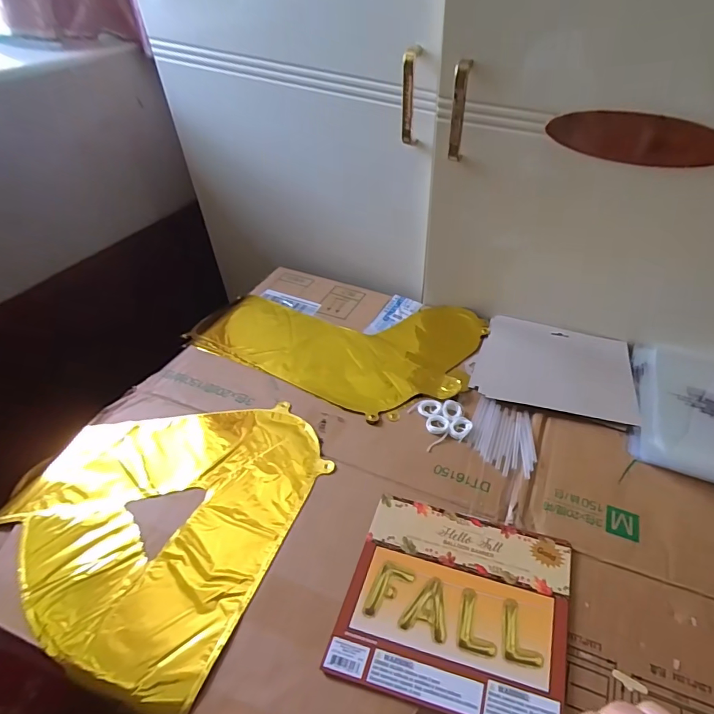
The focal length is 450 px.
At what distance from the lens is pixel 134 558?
444mm

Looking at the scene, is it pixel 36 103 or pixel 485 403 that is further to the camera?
pixel 36 103

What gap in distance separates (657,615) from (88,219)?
138.6 cm

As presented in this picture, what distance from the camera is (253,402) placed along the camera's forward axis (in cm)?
58.5

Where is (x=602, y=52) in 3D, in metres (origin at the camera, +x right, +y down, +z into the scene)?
(0.338, -0.410, 0.596)

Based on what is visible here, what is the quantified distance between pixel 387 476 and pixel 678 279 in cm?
48.4

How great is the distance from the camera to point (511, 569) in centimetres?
39.5

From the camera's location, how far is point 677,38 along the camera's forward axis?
551 mm

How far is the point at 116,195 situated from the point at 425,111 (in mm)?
981

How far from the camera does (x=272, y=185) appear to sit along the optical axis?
104.8 centimetres

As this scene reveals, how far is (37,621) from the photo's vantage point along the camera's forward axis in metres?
0.410

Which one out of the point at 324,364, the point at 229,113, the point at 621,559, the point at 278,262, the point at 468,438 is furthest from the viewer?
the point at 278,262

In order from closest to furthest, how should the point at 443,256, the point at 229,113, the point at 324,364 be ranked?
the point at 324,364
the point at 443,256
the point at 229,113

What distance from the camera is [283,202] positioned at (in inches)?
42.47

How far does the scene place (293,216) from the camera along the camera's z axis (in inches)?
43.38

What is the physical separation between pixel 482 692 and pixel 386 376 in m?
0.366

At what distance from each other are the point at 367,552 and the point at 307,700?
123mm

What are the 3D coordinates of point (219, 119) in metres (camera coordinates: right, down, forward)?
(-0.245, -0.439, 0.919)

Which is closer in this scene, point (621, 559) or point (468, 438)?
point (621, 559)

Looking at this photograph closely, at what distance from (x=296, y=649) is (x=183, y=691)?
88 millimetres

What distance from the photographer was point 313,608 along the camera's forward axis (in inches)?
15.32

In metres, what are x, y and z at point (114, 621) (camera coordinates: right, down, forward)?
(-0.206, 0.233, 0.407)

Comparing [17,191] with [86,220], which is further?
[86,220]
